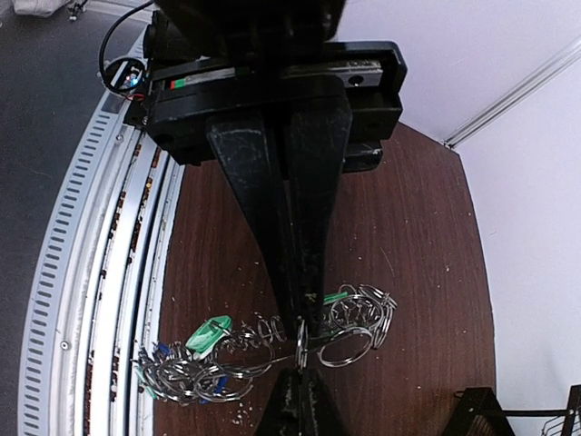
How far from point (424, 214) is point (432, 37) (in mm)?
391

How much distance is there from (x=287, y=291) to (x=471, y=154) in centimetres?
86.8

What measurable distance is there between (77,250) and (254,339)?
239mm

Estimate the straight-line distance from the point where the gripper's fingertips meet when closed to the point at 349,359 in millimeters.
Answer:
343

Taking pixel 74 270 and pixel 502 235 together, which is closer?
pixel 74 270

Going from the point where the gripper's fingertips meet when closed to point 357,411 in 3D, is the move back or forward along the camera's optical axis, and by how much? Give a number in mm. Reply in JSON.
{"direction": "back", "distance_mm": 27}

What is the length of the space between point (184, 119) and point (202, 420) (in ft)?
1.108

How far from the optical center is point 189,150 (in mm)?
133

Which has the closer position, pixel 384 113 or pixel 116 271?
pixel 384 113

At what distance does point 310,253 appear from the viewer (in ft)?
0.317

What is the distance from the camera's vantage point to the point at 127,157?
0.367 meters

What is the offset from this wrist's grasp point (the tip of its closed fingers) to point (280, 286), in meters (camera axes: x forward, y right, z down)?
(0.005, -0.006, -0.032)

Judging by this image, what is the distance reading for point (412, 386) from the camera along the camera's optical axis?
0.433 meters

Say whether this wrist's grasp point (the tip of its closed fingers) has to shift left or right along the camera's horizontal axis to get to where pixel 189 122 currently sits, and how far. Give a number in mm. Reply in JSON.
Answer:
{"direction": "left", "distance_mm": 37}

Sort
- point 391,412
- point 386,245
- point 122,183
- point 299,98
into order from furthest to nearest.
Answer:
1. point 386,245
2. point 391,412
3. point 122,183
4. point 299,98

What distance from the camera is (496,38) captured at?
0.515 m

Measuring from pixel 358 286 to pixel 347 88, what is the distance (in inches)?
15.37

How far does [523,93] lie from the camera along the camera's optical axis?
24.09 inches

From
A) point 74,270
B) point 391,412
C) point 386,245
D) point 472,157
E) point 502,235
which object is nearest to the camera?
point 74,270

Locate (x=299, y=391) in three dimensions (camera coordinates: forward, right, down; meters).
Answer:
(0.075, 0.001, 0.048)

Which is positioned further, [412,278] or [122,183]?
[412,278]

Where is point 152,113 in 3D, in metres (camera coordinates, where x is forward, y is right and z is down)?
(0.096, -0.049, -0.035)

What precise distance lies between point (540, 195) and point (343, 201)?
495 millimetres

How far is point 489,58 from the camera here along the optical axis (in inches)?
22.36

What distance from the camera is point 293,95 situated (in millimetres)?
94

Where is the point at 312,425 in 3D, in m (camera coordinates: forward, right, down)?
(0.060, 0.004, 0.049)

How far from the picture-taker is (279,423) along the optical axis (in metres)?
0.061
